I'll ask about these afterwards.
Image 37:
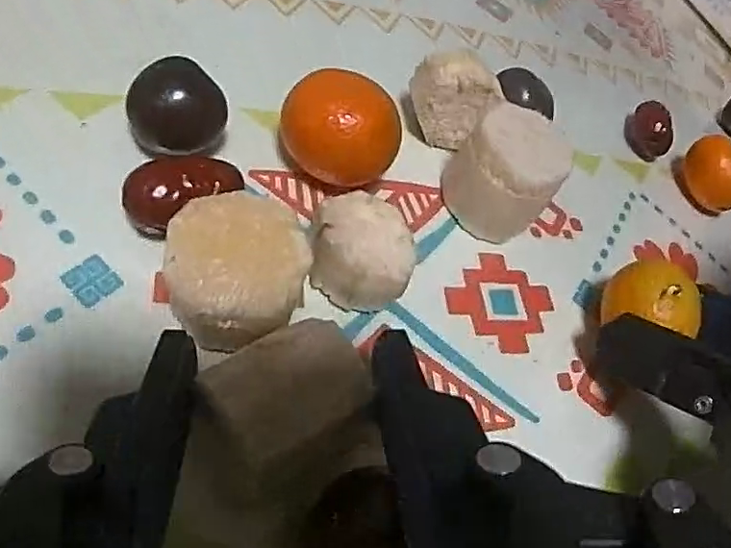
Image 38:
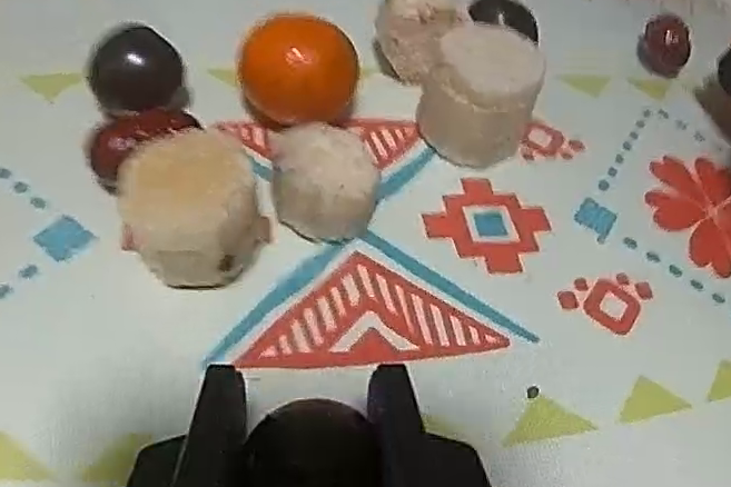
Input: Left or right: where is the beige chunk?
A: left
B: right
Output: B: right
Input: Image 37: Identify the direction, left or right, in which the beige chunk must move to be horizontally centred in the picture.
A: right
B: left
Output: A: right
